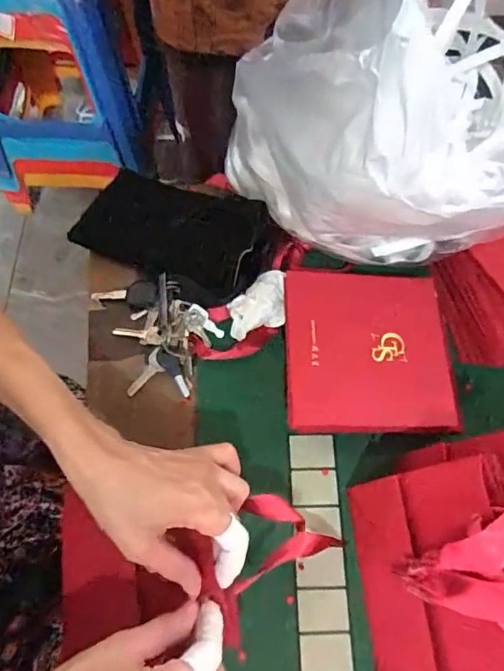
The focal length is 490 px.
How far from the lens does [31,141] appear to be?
96.0cm

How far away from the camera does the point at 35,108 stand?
124.7 cm

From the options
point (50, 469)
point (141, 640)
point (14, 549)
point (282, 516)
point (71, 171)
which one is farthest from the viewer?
point (71, 171)

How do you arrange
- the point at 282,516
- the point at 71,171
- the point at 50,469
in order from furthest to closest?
the point at 71,171 → the point at 50,469 → the point at 282,516

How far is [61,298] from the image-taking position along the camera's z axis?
1.05 m

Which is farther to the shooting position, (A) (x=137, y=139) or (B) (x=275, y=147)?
(A) (x=137, y=139)

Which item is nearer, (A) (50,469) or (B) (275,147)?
(B) (275,147)

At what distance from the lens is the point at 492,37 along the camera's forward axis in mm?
378

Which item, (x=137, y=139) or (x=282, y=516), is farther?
(x=137, y=139)

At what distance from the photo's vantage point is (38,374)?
356 millimetres

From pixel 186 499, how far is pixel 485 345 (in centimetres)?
29.8

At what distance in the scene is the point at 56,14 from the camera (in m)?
0.76

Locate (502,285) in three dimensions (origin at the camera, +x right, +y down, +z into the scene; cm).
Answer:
(21.6, -4.3, 42.7)

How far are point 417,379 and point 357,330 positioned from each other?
66mm

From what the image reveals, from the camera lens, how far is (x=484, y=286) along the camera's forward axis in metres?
0.43

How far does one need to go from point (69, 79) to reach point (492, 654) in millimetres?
1320

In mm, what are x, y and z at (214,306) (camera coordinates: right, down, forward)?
(-36, -29, 482)

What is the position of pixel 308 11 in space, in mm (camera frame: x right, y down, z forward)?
(40, -227, 346)

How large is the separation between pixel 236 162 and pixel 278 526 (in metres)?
0.35

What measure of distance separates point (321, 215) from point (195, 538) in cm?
24.9

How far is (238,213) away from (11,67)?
2.875 ft

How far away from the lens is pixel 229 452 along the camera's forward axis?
382mm

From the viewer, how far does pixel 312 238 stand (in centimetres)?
43.3
